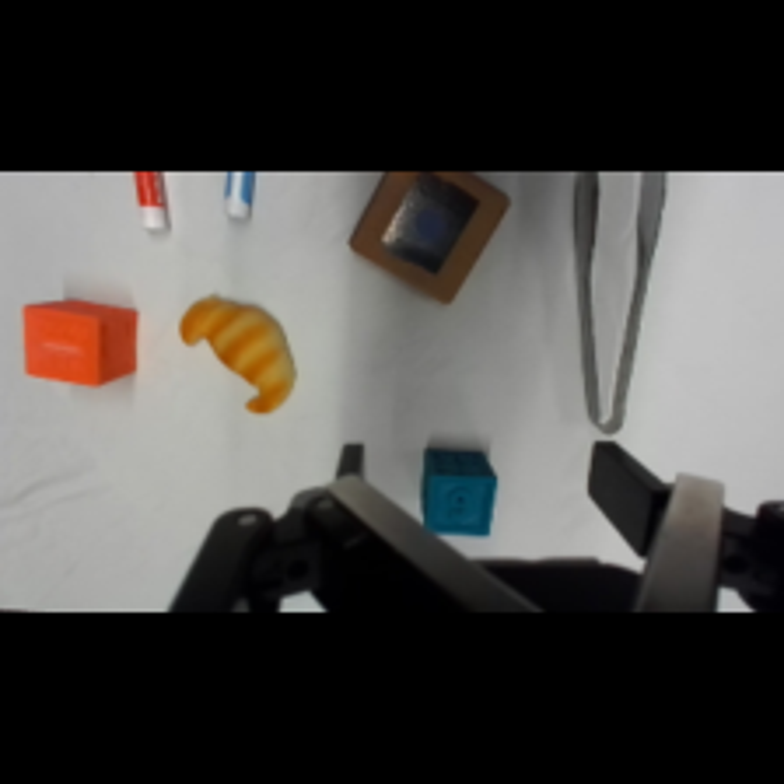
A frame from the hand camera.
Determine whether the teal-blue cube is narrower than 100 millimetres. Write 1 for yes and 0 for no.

1

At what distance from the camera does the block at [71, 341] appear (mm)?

About 317 millimetres.

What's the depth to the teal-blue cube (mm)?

Approximately 351 millimetres.

